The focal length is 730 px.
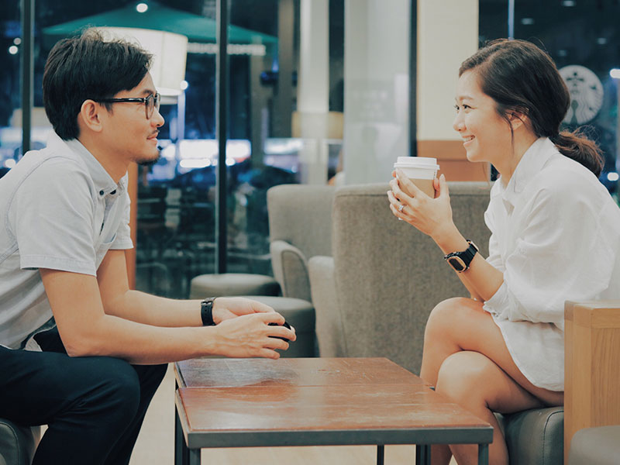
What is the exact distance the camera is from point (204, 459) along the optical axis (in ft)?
7.72

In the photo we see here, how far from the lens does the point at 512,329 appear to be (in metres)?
1.56

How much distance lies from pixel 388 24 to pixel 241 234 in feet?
6.58

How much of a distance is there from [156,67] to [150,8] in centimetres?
223

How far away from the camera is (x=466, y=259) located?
63.7 inches

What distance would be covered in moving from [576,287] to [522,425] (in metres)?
0.30

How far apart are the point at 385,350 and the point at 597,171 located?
1253 millimetres

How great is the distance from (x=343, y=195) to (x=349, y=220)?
0.10 m

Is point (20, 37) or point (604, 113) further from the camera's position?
point (604, 113)

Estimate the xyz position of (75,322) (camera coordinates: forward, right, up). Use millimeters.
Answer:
(1396, -450, -172)

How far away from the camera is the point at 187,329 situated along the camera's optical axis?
148 centimetres

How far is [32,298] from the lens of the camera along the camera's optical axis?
1.51 meters

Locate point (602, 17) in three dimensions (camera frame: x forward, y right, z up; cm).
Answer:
(653, 263, 193)

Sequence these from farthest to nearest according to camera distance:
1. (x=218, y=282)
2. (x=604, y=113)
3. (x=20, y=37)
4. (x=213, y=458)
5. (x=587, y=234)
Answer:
(x=604, y=113) → (x=20, y=37) → (x=218, y=282) → (x=213, y=458) → (x=587, y=234)

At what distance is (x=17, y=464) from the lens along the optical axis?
1.33 m

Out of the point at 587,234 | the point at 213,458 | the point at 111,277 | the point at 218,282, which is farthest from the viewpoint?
the point at 218,282

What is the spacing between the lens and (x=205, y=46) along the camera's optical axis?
5.66m

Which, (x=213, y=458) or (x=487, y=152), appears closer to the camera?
(x=487, y=152)

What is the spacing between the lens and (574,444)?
1.27m

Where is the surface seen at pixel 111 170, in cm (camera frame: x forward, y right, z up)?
(167, -46, 14)

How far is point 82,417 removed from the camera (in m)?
1.37

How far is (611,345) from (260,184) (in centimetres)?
457

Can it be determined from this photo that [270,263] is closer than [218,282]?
No
